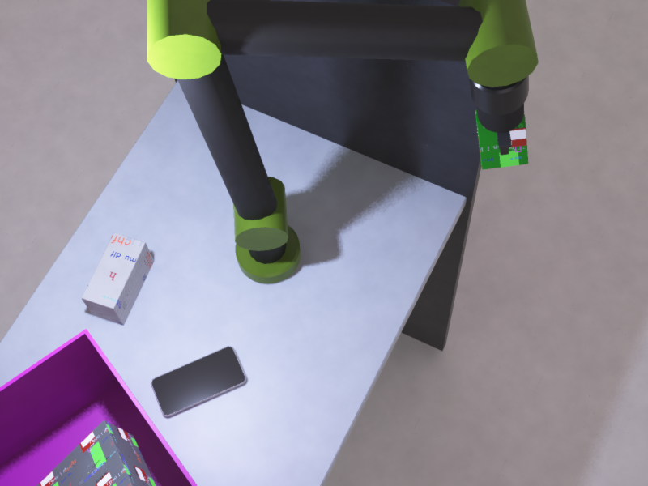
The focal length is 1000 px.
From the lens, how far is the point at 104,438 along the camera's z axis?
1.344 m

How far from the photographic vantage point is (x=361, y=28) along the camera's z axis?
3.717ft

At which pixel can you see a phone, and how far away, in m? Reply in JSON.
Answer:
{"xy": [198, 381], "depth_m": 1.605}

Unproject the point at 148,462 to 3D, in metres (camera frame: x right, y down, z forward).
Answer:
(-0.274, 0.342, 1.556)

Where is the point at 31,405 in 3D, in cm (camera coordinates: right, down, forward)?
(-43.4, 24.2, 148.3)

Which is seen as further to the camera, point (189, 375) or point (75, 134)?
point (75, 134)

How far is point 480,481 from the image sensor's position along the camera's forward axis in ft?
7.543

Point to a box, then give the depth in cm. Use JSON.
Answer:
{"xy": [118, 279], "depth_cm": 161.6}

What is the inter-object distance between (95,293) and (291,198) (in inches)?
14.95

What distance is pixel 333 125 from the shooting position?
174.9 centimetres

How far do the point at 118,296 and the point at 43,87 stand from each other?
55.79 inches

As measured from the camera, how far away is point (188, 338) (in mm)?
1647

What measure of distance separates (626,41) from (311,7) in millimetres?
1921

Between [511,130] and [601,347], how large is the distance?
1.186 meters

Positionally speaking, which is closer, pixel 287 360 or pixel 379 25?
pixel 379 25

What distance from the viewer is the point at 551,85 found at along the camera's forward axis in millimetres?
2765

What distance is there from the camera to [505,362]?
2.421 metres

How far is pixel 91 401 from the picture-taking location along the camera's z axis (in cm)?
160.3

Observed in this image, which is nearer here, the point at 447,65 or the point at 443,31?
the point at 443,31
